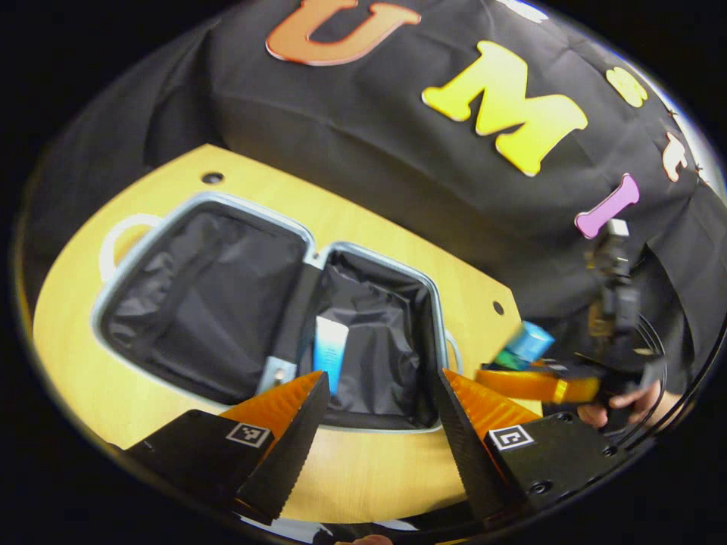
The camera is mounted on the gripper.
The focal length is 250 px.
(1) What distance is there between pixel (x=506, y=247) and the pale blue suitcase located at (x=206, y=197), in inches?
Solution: 28.4
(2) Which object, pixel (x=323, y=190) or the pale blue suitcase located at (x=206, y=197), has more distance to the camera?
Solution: pixel (x=323, y=190)
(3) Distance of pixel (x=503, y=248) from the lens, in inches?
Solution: 24.0
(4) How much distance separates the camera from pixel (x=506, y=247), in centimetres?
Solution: 60.7
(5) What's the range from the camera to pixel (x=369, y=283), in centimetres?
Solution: 42.0
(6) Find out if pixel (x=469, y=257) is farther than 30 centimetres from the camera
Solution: yes
